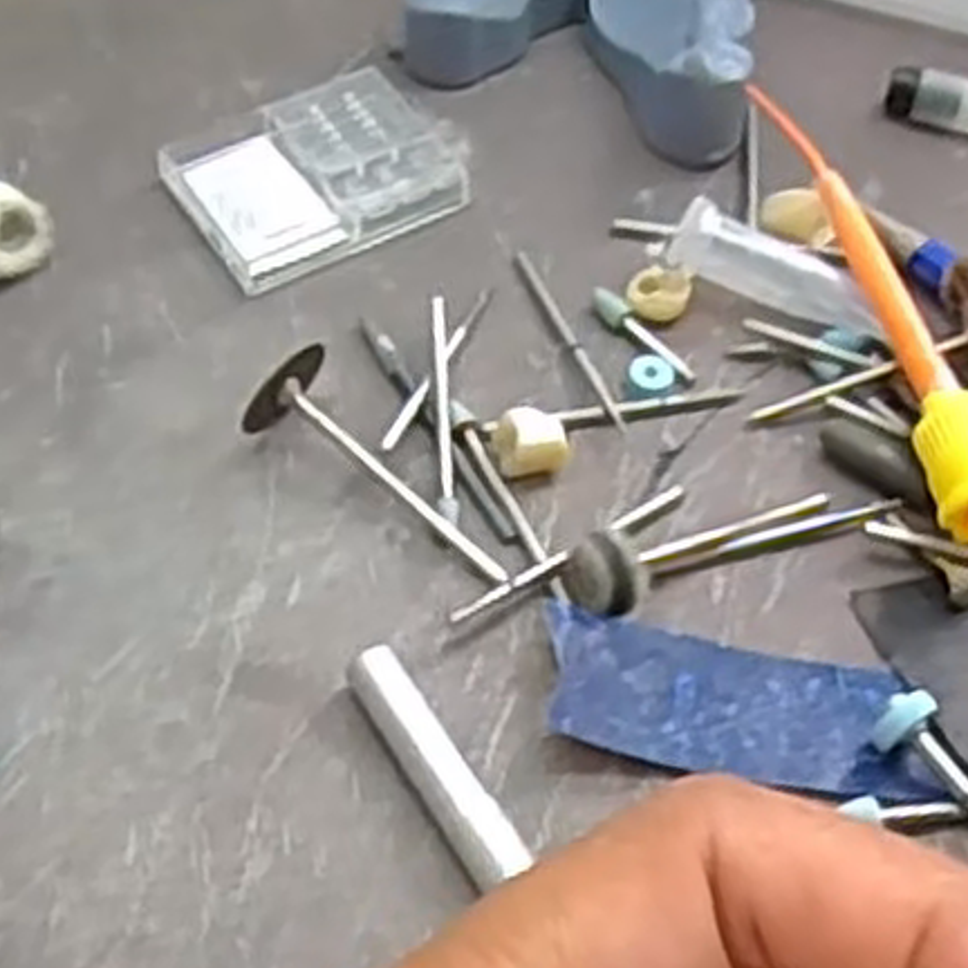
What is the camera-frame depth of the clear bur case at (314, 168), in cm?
28.2
